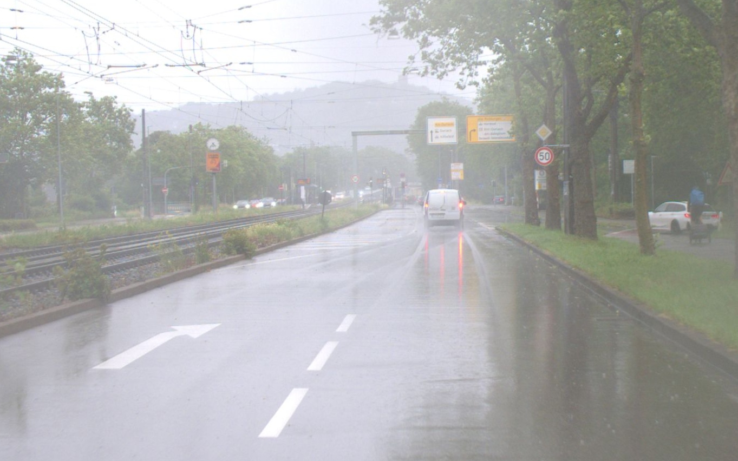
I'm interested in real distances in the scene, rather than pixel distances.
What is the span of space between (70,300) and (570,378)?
38161 mm

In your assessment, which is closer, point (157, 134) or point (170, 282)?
point (157, 134)

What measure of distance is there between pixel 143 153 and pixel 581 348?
4193 centimetres

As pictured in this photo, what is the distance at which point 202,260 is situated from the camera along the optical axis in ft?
114

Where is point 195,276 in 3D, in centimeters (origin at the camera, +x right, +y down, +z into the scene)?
(-301, 79, 3222)

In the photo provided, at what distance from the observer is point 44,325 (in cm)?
2065

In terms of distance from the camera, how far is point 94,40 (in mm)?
18905

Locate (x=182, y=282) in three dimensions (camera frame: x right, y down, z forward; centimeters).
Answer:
(-307, 84, 3063)

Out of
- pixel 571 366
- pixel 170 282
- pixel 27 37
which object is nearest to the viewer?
pixel 27 37

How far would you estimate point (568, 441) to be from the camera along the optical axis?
59668mm

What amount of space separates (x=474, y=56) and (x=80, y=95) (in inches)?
2132

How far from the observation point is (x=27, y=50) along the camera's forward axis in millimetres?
18862

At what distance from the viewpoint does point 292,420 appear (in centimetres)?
1233

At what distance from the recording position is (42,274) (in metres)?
18.9

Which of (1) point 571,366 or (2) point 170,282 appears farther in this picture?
(1) point 571,366

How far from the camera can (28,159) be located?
740 inches

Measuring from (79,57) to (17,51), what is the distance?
0.63 meters

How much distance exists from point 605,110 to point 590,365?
274 inches

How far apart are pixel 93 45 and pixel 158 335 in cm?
302

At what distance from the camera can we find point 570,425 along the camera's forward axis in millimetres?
59636

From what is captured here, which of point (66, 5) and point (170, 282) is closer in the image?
point (66, 5)

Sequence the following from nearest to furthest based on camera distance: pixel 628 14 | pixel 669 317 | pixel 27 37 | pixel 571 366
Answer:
pixel 27 37
pixel 669 317
pixel 628 14
pixel 571 366

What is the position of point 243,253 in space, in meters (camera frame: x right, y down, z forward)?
(-2.80, 0.51, 41.39)
